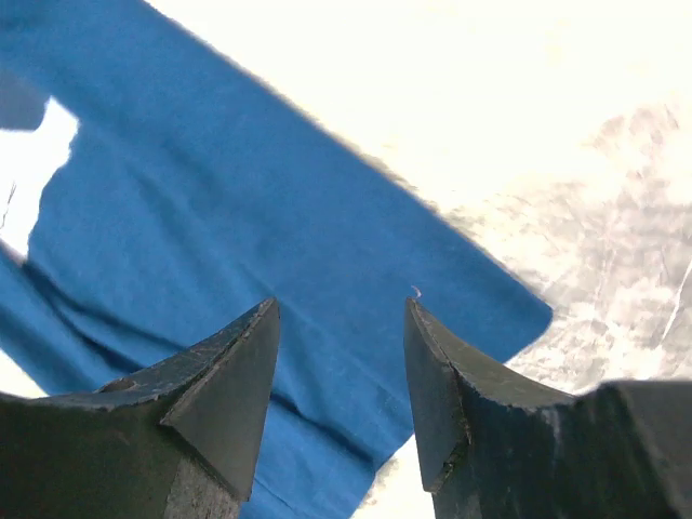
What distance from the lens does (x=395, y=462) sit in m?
0.271

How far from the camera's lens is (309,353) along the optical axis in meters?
0.255

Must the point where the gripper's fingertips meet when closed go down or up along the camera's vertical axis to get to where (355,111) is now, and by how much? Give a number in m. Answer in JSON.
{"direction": "up", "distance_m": 0.091}

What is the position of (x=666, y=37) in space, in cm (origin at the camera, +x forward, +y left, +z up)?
(18.1, -13.4, 9.5)

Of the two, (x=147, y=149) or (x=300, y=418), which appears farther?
(x=300, y=418)

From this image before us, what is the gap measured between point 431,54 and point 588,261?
0.128 metres

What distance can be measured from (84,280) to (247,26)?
183 millimetres

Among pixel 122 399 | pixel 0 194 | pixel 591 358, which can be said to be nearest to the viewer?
pixel 122 399

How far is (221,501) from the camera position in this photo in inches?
3.47

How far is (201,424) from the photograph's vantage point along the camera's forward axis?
0.252ft

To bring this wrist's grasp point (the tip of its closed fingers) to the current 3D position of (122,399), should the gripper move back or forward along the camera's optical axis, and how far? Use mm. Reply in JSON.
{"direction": "back", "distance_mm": 86}

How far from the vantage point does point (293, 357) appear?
0.845 ft

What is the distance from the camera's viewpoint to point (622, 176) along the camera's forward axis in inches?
7.88

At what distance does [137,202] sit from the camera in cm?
24.5

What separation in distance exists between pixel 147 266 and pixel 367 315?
136 mm

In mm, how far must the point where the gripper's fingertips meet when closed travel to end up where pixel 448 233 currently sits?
94

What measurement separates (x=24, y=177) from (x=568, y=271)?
0.315 metres

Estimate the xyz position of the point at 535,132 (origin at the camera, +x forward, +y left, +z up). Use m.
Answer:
(0.201, -0.086, 0.059)

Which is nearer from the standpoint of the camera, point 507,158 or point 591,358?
point 507,158

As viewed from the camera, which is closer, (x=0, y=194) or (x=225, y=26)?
(x=225, y=26)

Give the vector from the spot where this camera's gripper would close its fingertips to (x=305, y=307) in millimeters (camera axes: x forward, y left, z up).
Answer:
(97, 23, -11)

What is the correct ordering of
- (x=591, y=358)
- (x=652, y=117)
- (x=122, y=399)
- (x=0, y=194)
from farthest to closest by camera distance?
(x=0, y=194) → (x=591, y=358) → (x=652, y=117) → (x=122, y=399)

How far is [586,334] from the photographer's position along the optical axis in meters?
0.226

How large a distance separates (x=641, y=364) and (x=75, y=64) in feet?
1.128

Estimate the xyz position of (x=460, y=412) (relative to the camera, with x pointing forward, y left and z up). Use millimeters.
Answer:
(68, -17, -25)

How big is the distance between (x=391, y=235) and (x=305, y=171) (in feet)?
0.184

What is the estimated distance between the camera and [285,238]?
0.234 metres
